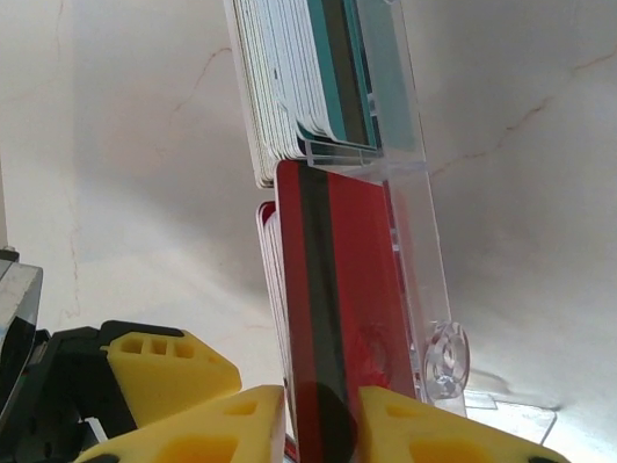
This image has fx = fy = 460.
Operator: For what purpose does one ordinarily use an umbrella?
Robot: An umbrella is ordinarily used to shelter oneself from rain or strong sunlight.
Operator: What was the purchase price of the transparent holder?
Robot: The purchase price of the holder cannot be determined from the photo.
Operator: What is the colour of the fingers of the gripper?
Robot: The fingers of the gripper are yellow.
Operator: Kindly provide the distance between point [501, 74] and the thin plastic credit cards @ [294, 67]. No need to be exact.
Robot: 0.11 m
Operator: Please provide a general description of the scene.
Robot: Stacks of thin plastic cards with dark stripes stand in a clear plastic holder on a pale, veined surface. A gripper with yellow fingers reaches in from the lower part of the view, with its fingertips on either side of one of the cards.
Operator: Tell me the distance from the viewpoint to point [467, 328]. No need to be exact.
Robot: 0.19 m
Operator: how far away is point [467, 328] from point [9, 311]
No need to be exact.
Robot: 0.17 m
